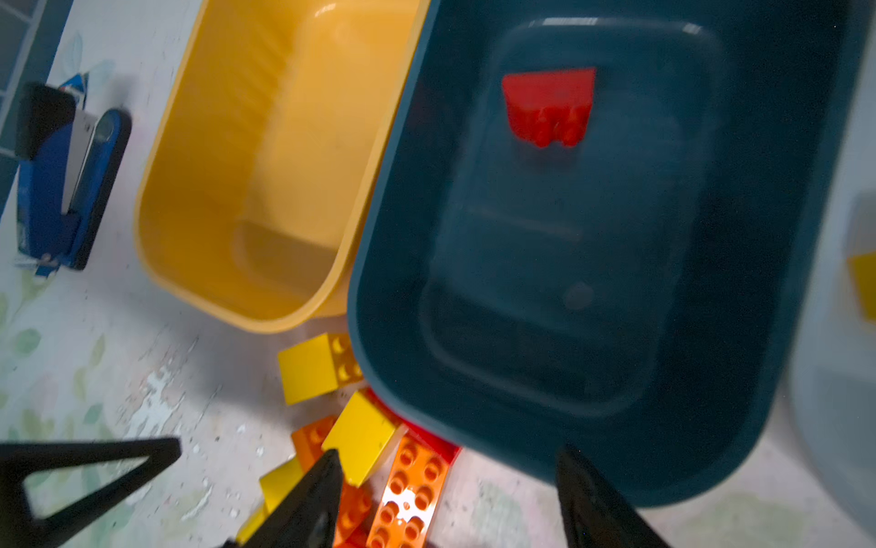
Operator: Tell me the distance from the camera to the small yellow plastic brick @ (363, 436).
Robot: 17.4 cm.
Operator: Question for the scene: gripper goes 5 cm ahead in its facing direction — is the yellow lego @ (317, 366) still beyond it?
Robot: Yes.
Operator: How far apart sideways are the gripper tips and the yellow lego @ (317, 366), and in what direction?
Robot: Left by 7.6 cm.
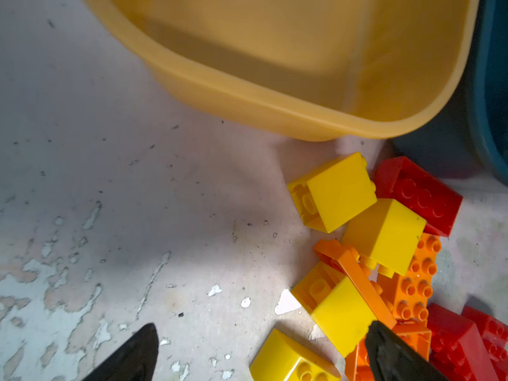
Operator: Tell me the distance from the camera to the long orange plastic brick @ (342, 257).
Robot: 12.7 cm.
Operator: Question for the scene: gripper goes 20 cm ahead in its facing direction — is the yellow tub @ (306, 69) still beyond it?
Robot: No.
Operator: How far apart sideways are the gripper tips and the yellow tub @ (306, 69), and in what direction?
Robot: Right by 3.1 cm.
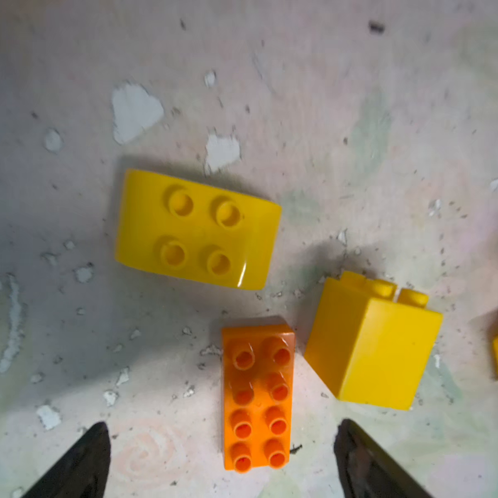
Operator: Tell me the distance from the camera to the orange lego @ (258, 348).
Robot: 12.1 cm.
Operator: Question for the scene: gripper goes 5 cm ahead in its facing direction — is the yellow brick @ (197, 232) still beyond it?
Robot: No.
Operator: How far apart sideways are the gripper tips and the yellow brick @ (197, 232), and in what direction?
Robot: Left by 0.8 cm.
